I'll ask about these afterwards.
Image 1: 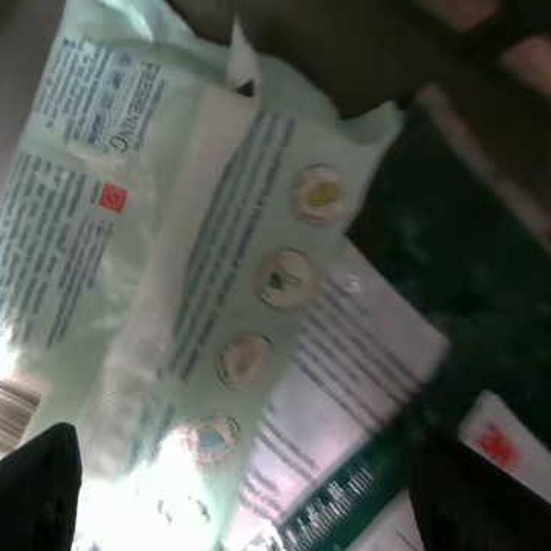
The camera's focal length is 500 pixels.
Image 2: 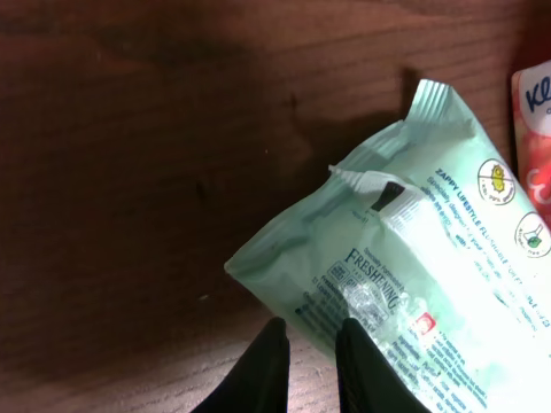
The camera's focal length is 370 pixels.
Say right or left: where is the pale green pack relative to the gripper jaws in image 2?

right

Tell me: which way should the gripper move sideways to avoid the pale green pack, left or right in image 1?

right

